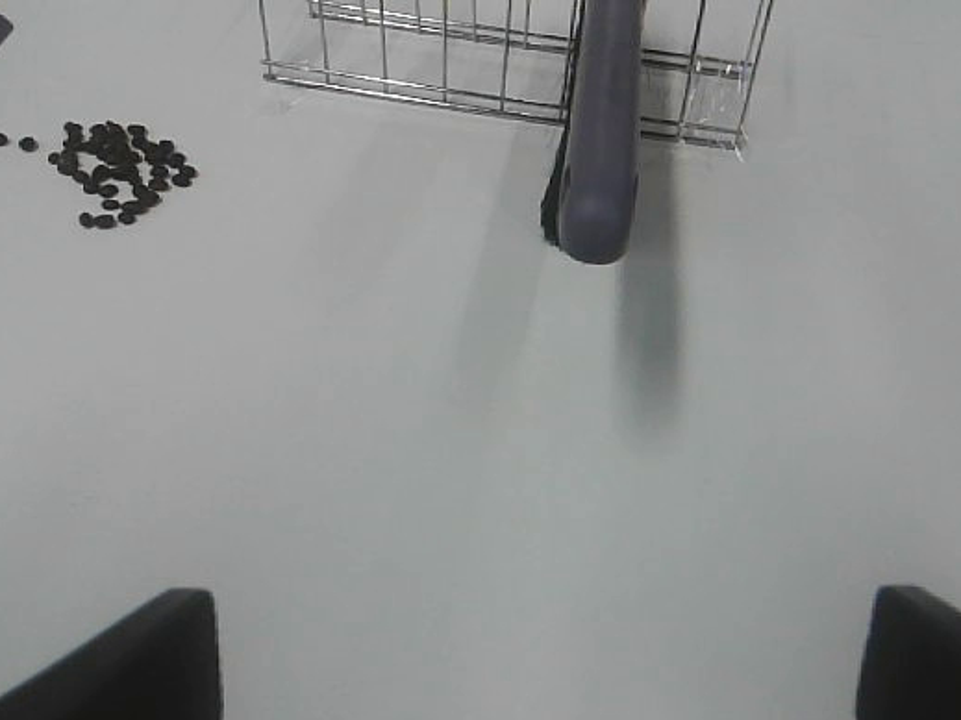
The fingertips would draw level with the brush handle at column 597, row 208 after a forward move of twenty-three centimetres.
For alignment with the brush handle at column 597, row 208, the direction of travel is right.
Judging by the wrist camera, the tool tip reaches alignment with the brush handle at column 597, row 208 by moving up.
